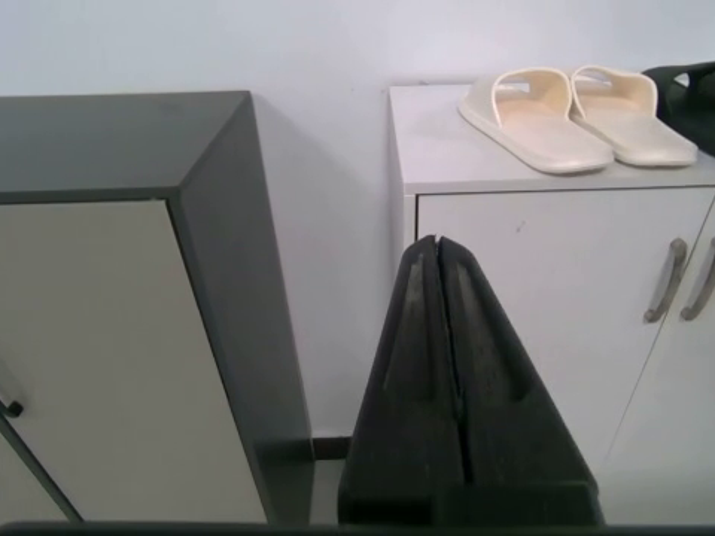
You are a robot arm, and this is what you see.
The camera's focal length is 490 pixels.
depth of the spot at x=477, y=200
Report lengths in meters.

0.418 meters

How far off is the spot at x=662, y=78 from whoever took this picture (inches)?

20.7 inches

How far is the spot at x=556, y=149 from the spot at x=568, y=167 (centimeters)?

2.9 centimeters

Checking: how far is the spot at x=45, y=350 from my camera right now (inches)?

21.0 inches

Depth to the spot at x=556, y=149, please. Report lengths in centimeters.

42.1 centimeters

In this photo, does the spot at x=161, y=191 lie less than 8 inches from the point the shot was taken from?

No

